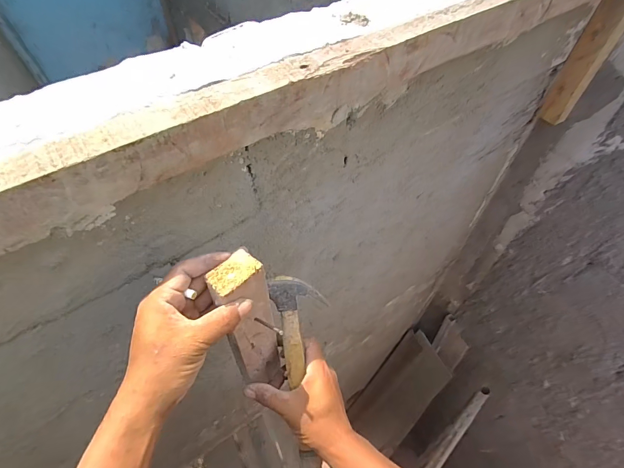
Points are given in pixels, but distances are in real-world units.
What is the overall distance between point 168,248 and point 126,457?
0.23 metres

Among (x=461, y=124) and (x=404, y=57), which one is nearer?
(x=404, y=57)

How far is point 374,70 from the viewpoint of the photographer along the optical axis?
38.6 centimetres

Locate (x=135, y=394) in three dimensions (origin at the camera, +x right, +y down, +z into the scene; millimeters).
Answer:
(-145, 131, 294)

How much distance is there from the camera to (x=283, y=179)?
478 millimetres

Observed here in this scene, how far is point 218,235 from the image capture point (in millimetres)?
477

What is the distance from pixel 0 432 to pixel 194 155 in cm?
50.6

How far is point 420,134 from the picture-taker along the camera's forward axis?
1.965 ft

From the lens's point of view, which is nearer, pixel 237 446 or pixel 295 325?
pixel 295 325

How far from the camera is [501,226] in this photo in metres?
1.12

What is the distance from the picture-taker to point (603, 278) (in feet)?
2.99

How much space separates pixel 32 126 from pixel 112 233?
0.12 meters

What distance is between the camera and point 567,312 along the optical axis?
1.04 meters

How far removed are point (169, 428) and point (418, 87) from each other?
0.83 meters

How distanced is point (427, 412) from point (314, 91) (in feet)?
7.08

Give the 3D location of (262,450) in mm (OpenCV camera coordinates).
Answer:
(-170, 737, 1222)

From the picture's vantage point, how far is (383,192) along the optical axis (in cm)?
66.3

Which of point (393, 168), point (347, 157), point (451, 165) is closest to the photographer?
point (347, 157)

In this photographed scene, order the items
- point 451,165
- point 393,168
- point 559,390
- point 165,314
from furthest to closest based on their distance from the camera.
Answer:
1. point 559,390
2. point 451,165
3. point 393,168
4. point 165,314

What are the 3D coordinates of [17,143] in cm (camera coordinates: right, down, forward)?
(-24.0, -7.4, 29.1)

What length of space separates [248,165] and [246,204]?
62 millimetres

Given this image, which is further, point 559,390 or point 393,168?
point 559,390

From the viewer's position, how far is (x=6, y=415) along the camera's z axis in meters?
0.48
